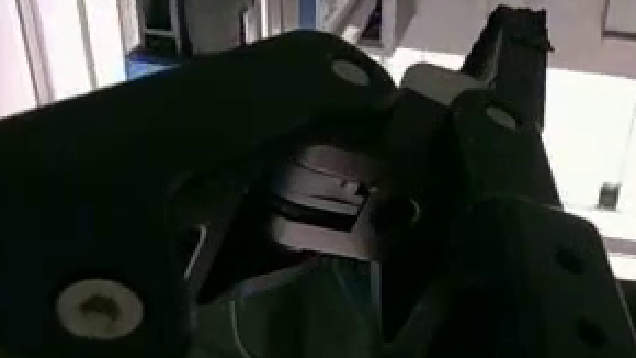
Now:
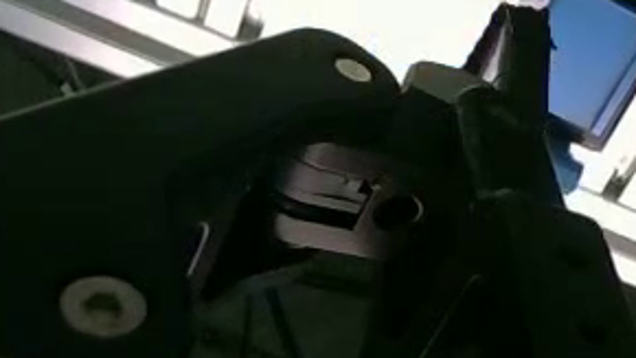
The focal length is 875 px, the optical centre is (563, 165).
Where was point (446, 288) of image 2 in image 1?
on the gripper
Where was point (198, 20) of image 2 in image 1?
hidden
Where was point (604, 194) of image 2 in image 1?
hidden
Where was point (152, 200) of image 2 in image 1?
on the gripper
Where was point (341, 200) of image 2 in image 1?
on the gripper
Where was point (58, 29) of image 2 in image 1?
out of view
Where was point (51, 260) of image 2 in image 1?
on the gripper
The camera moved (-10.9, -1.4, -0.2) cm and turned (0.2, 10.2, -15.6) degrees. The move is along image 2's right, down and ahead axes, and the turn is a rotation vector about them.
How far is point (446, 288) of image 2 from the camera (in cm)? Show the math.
Same point in image 1: it moves with the camera, so can't triangulate
Depth by eye ~ 9.8 cm
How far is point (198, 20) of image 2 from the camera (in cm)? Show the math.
Same point in image 1: hidden, so can't triangulate
Depth by eye ~ 33.5 cm
